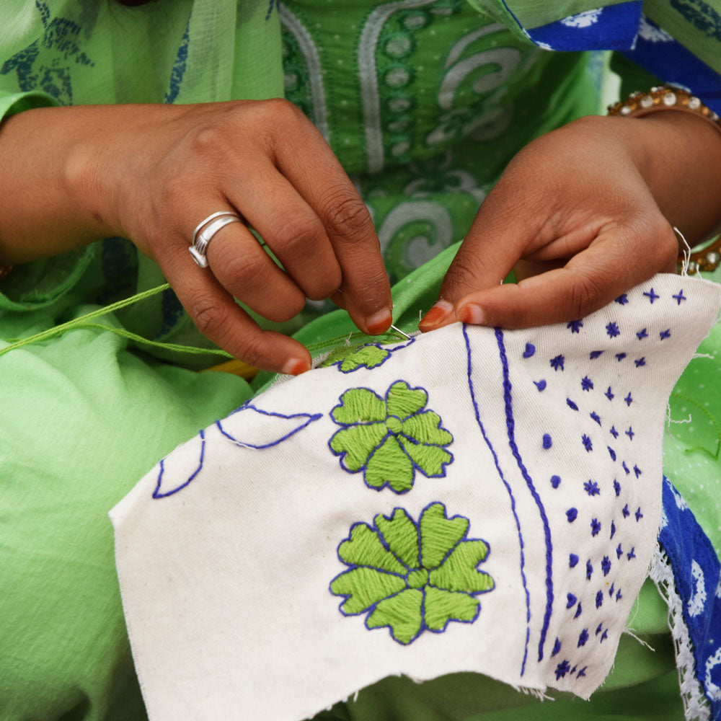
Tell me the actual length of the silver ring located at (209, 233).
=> 2.0 cm
